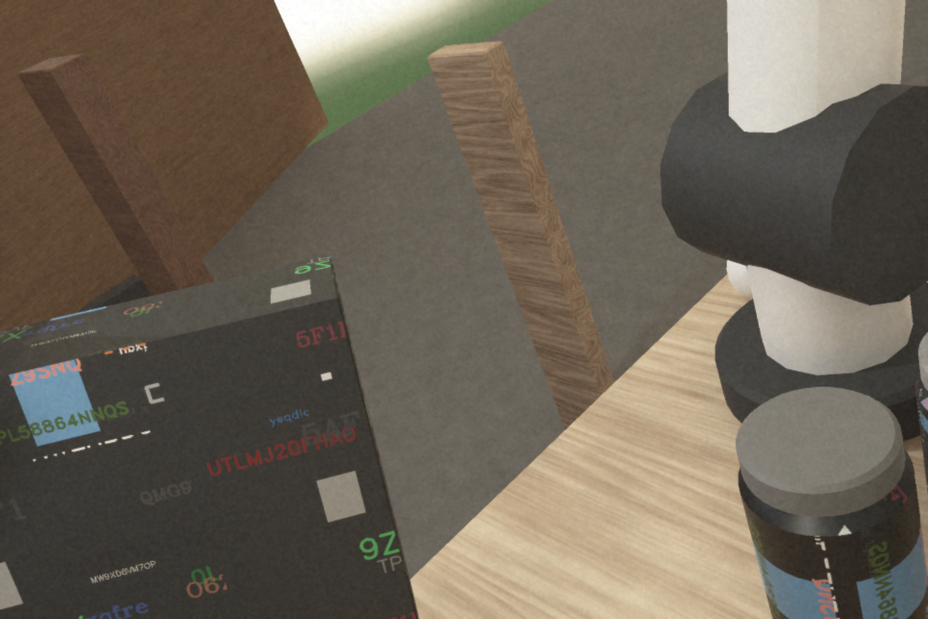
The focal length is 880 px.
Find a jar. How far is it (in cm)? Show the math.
Position in the image: (832, 507)
Edge pixels: (747, 518), (916, 497)
Size in the image = √((916 − 747)² + (518 − 497)²) = 170 px
Real size ≈ 5.8 cm
Depth = focal length × real size ÷ size in the image = 880 × 5.8 ÷ 170 = 30.0 cm
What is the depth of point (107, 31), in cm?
366.8
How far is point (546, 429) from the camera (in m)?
2.13
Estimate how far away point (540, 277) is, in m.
1.79
